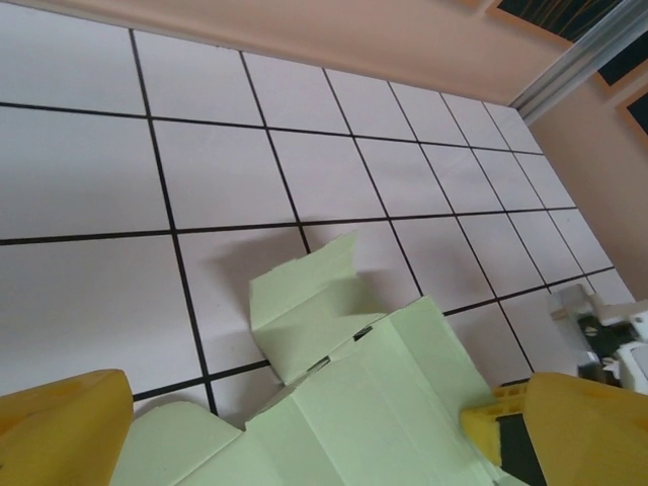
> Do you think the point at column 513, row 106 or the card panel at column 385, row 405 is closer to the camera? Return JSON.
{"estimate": "card panel at column 385, row 405"}
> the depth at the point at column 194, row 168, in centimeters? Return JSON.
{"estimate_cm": 30.3}
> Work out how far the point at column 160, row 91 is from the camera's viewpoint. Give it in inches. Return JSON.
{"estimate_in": 12.7}
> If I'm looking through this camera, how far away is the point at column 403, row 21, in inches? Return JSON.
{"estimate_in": 18.6}
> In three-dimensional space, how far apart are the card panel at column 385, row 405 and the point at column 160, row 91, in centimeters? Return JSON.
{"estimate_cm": 29.9}
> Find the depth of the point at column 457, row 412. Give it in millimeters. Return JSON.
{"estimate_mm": 297}
